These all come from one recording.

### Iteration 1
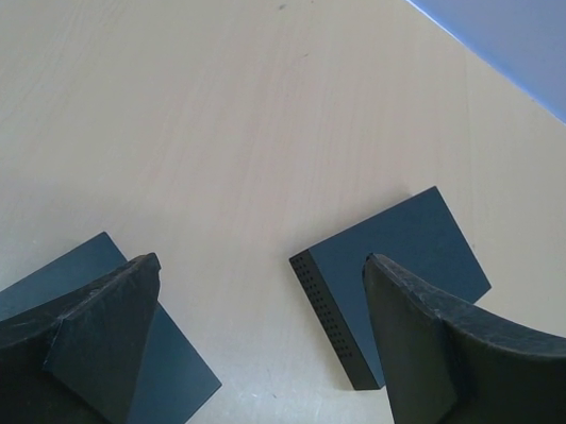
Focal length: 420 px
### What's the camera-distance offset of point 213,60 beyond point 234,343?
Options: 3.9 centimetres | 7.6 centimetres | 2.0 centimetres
7.6 centimetres

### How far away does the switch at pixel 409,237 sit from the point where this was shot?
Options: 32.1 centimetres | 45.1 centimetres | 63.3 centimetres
32.1 centimetres


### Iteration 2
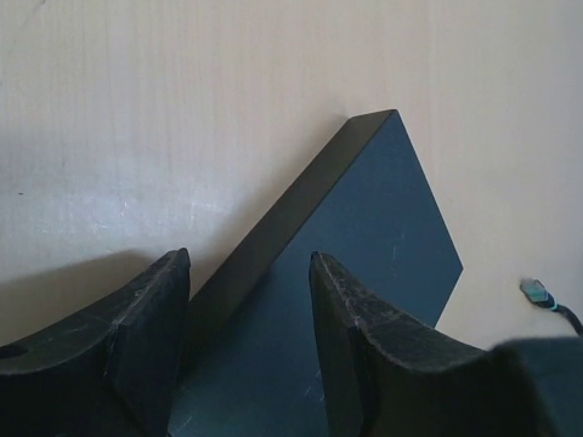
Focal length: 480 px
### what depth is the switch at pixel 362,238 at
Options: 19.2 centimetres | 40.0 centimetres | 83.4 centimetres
19.2 centimetres

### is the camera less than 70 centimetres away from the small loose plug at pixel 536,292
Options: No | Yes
Yes

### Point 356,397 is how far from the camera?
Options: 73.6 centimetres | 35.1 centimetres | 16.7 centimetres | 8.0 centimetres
8.0 centimetres

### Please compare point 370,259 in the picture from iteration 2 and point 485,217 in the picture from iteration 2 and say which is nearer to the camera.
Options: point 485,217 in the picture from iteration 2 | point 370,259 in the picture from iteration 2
point 370,259 in the picture from iteration 2


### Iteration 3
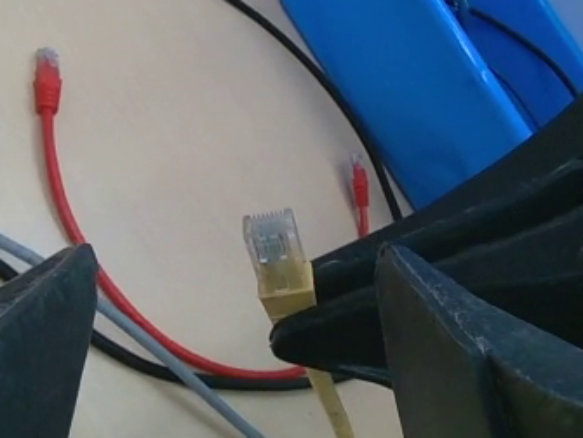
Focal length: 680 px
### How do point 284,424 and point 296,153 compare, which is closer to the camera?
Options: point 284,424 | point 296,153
point 284,424

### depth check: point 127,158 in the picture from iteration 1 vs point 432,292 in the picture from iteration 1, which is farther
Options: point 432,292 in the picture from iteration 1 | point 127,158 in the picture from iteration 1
point 127,158 in the picture from iteration 1

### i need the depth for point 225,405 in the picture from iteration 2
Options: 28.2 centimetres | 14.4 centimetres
14.4 centimetres

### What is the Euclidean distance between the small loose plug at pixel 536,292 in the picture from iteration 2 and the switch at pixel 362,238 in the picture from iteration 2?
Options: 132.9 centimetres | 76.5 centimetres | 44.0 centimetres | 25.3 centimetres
25.3 centimetres

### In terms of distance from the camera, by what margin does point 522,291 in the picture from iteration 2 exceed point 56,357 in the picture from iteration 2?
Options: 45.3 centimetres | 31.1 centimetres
31.1 centimetres

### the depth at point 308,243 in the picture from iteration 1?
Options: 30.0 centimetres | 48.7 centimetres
30.0 centimetres

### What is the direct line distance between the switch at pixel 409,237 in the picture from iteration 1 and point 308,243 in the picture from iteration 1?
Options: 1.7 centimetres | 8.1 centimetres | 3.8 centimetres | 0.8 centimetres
8.1 centimetres

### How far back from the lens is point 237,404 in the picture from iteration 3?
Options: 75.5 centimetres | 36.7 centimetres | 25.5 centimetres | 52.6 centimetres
36.7 centimetres

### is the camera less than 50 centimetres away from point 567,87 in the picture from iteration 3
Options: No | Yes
No

